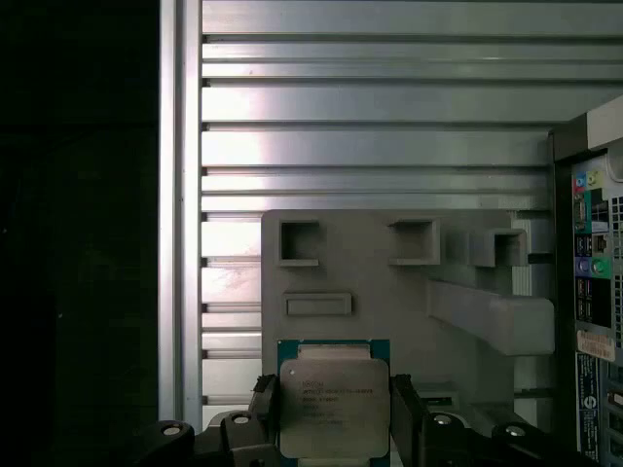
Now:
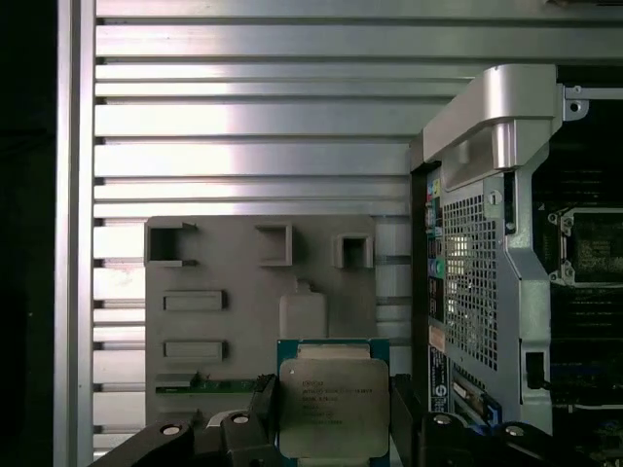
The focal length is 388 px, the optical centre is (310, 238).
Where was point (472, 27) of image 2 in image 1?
out of view
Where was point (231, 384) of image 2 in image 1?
hidden
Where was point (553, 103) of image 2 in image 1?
out of view
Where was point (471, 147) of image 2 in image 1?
out of view
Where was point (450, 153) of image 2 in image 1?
out of view
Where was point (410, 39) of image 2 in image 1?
out of view
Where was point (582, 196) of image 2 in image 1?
out of view
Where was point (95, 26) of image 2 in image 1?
out of view
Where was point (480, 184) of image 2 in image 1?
out of view
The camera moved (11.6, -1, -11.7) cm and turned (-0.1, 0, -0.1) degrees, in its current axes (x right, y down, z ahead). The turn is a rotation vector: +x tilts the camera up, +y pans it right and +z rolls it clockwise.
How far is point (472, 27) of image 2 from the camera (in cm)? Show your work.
Match in image 1: out of view, so can't triangulate
Estimated depth ≈ 38.3 cm
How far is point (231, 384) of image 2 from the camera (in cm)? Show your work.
Match in image 1: hidden, so can't triangulate
Estimated depth ≈ 35.4 cm
